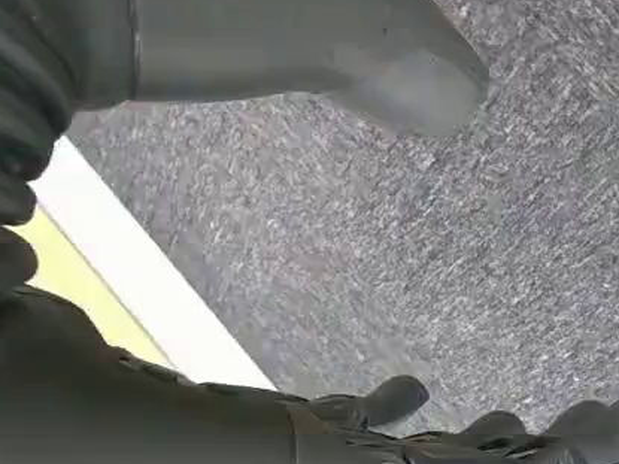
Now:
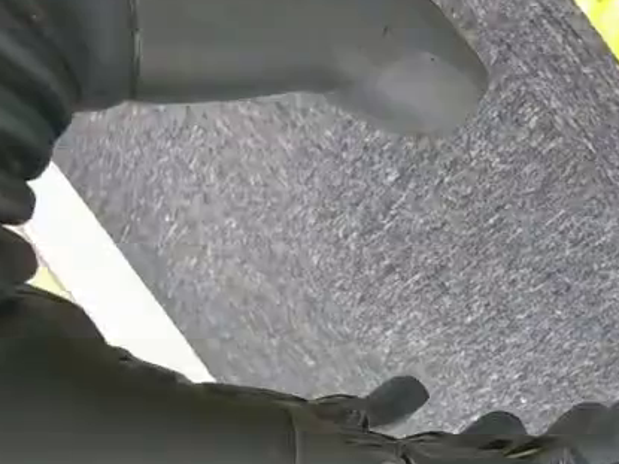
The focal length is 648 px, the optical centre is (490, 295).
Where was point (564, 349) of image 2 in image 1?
[615, 323]
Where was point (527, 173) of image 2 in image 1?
[564, 145]
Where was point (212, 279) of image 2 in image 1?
[259, 282]
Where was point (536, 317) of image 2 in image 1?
[583, 292]
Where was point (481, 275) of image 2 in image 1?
[524, 254]
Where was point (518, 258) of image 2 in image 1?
[561, 234]
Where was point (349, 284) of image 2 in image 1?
[393, 274]
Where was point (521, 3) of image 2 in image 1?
out of view
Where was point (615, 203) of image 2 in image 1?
out of view
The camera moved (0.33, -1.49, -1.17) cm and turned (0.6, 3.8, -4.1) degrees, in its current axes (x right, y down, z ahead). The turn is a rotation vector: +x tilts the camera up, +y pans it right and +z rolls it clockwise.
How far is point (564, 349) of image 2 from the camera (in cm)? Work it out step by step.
In image 1: (615, 323)
Lens distortion: small
Corrected for the turn = (615, 323) rotated by (-0.6, -3.8, 4.1) degrees = (568, 337)
Parallax in y = 337 - 349 = -12 px
Pixels from centre = 337 - 295 = 42 px
Depth = (focal length * move down - pixels from centre * move ahead) / parallax = (648 * (-1.49) - 42 * (-1.17)) / (-12) = (-965.52 - (-49.14)) / (-12) = -916.38 / (-12) = 76.4 cm
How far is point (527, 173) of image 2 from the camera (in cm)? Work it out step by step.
In image 1: (564, 145)
Lens distortion: small
Corrected for the turn = (564, 145) rotated by (-0.6, -3.8, 4.1) degrees = (531, 157)
Parallax in y = 157 - 173 = -16 px
Pixels from centre = 157 - 295 = -138 px
Depth = (focal length * move down - pixels from centre * move ahead) / parallax = (648 * (-1.49) - (-138) * (-1.17)) / (-16) = (-965.52 - 161.46) / (-16) = -1126.98 / (-16) = 70.4 cm
